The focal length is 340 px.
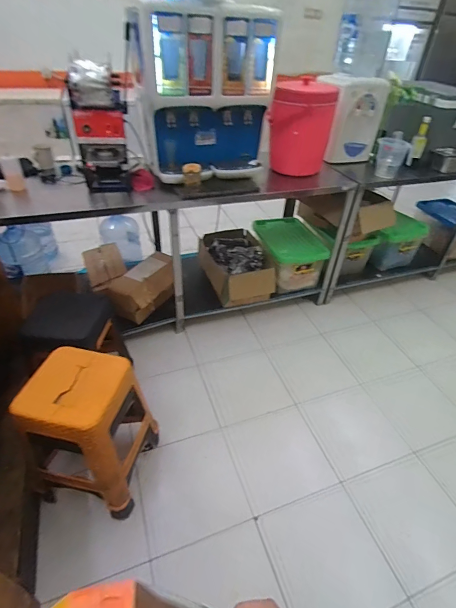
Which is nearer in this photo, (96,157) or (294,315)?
(96,157)

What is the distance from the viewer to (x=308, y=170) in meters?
2.031

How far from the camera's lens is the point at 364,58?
1.863 m

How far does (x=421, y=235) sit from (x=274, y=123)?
1.488 metres

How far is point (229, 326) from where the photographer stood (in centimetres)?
216.6

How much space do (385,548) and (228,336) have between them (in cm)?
125.7

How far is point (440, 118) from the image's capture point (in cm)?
209.1

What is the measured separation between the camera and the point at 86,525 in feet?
4.420

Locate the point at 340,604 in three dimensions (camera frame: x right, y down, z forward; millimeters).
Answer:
(400, 1069, 1204)

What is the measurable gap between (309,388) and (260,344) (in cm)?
40.4

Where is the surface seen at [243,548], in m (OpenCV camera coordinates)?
(0.059, 0.938, 1.302)

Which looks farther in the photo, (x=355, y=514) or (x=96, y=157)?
(x=96, y=157)

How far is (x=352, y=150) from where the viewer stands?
2.125 m

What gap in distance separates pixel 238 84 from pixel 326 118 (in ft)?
1.782

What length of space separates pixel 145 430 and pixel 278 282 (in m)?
1.180

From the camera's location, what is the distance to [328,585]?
1.240 metres

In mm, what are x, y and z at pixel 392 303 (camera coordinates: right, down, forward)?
(1164, -1, 2392)

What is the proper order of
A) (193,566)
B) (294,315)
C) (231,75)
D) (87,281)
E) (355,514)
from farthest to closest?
(294,315), (87,281), (231,75), (355,514), (193,566)

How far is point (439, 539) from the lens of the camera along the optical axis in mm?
1347

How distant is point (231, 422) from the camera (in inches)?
67.13

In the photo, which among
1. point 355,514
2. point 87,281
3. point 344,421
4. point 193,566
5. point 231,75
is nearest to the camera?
point 193,566

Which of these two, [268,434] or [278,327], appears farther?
[278,327]

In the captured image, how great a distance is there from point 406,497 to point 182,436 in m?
1.015
